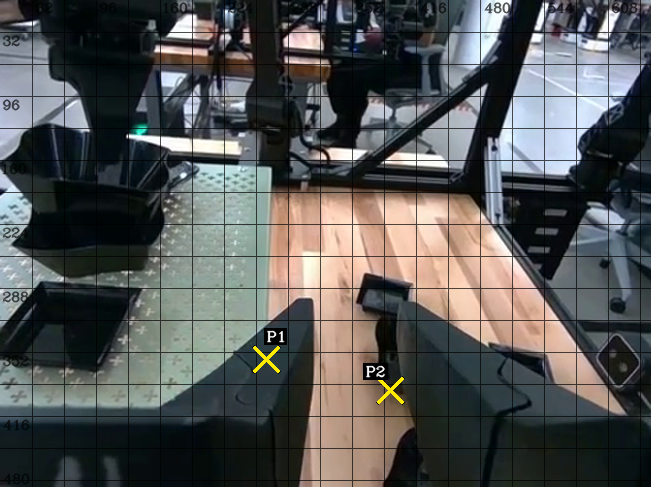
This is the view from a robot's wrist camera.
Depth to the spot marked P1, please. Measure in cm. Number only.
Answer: 7.2
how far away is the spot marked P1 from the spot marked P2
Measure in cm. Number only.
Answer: 38.3
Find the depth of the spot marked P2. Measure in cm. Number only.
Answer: 42.7
